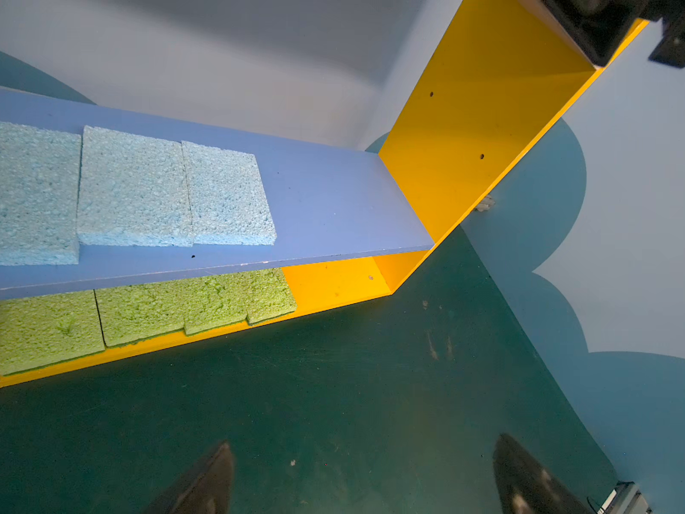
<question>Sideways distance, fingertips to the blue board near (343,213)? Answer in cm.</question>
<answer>left: 2.0cm</answer>
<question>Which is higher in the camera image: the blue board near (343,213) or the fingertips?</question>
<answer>the blue board near (343,213)</answer>
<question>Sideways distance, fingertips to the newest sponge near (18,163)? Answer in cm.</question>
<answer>left: 24.6cm</answer>
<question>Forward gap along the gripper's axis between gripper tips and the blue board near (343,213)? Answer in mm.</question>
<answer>about 320mm</answer>
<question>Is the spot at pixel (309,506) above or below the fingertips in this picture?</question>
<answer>below</answer>
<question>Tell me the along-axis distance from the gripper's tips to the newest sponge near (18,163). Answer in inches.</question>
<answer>about 6.5in</answer>
